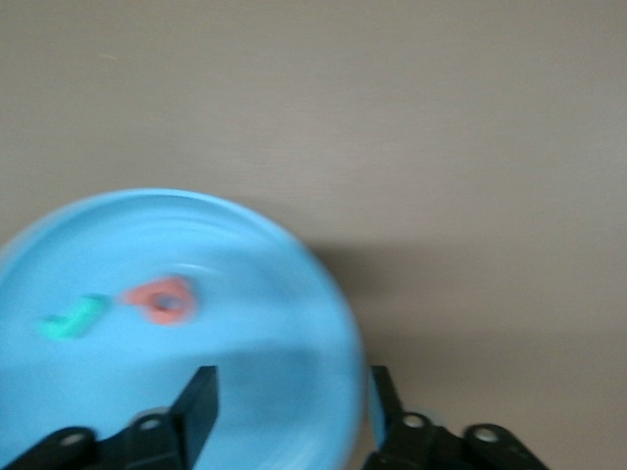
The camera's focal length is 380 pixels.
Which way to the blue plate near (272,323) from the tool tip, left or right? left
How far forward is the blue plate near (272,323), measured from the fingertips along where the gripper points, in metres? 0.042
